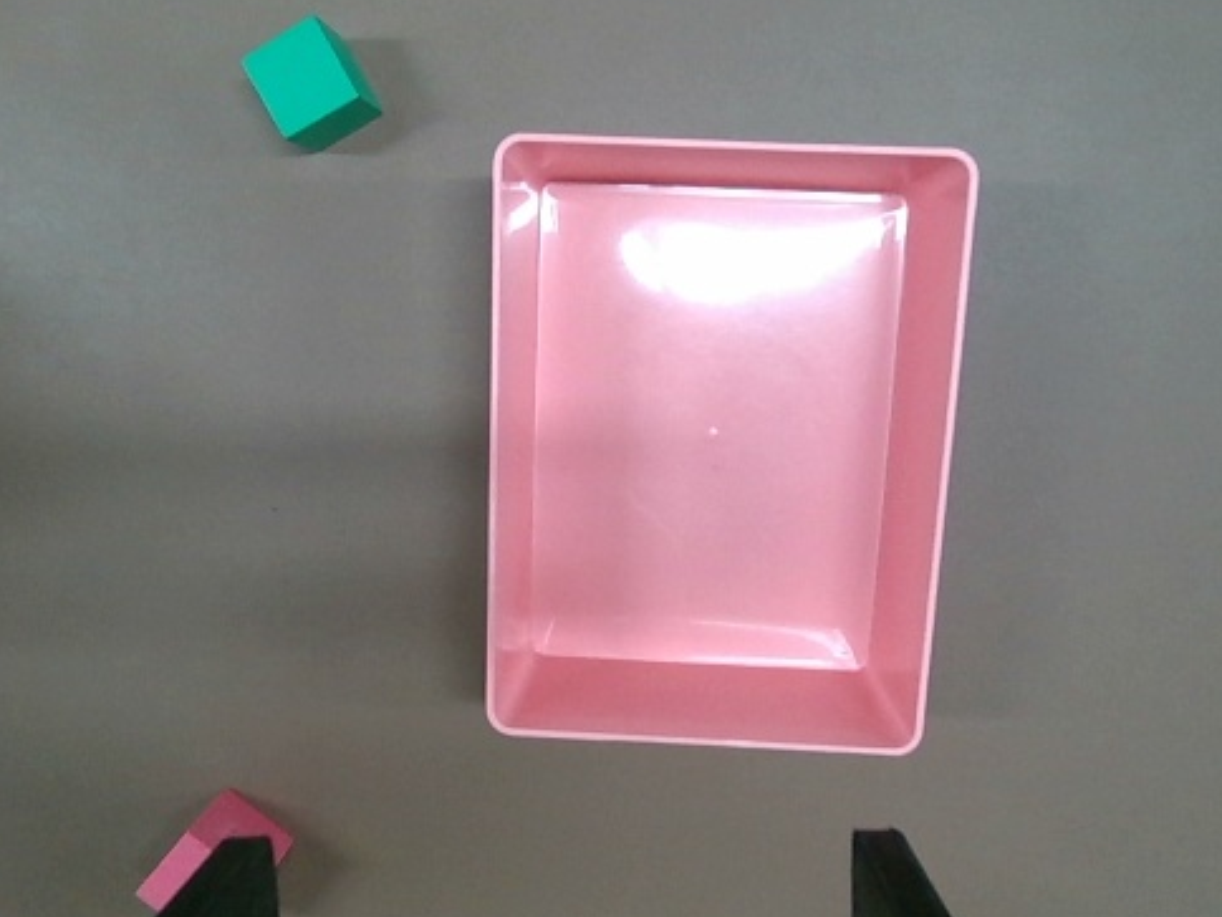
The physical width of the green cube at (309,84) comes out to 2.2 inches.
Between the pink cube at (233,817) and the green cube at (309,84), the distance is 18.4 inches.
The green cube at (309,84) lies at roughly 20.7 inches from the camera.
